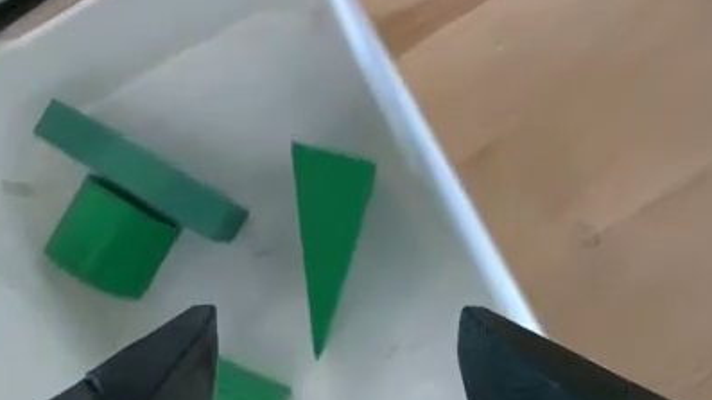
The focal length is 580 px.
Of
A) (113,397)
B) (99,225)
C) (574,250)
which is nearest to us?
(113,397)

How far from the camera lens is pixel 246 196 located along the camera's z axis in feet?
0.668

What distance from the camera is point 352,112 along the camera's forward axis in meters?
0.209

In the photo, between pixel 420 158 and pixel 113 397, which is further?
pixel 420 158

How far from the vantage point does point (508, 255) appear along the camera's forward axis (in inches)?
8.00

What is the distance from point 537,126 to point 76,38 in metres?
0.153

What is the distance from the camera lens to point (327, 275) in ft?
0.569

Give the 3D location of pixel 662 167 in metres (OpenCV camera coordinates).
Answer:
(0.101, -0.010, 0.205)

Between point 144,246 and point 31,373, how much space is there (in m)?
0.053

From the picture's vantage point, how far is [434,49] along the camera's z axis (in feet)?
0.695

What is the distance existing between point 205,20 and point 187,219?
2.81 inches

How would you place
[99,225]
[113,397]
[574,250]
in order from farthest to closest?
[574,250] > [99,225] > [113,397]

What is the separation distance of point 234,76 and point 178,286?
0.078 metres

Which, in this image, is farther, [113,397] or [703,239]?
[703,239]

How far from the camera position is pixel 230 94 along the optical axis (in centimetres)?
20.9

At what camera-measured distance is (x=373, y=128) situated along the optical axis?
208 mm

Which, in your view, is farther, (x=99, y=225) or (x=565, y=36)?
(x=565, y=36)

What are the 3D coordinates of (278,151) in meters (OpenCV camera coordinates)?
(-0.028, -0.017, 0.206)

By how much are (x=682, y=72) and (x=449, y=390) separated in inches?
5.20

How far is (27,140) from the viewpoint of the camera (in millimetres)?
183

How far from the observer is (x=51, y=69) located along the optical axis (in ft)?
0.581

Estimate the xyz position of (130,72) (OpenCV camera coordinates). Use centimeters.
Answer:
(-8.1, -4.6, 20.3)

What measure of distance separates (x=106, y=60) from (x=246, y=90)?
49 millimetres
